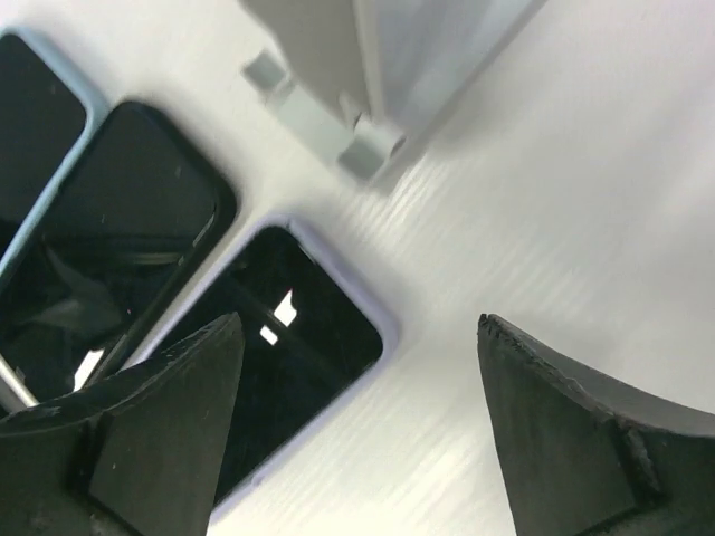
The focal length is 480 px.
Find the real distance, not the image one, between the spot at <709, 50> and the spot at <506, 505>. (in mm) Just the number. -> 168
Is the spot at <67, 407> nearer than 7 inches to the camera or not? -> Yes.
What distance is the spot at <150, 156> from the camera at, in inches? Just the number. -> 8.1
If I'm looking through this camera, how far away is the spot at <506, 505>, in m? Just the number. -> 0.178
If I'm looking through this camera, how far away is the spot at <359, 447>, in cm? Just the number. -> 19.5
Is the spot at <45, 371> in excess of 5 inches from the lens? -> Yes.
